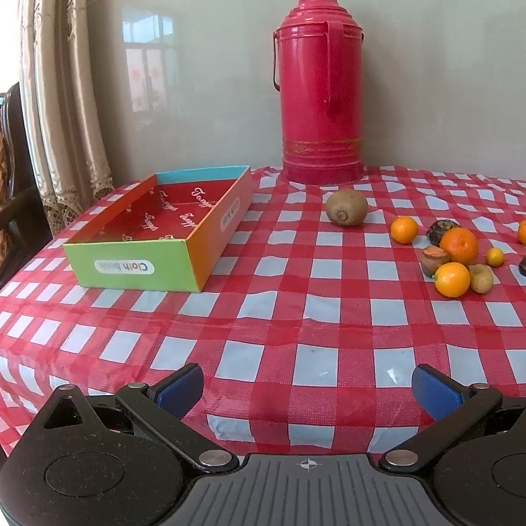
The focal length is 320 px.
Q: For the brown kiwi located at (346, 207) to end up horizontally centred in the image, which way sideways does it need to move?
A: Left.
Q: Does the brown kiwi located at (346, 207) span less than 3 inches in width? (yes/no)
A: Yes.
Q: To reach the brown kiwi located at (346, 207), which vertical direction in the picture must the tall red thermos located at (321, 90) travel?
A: Down.
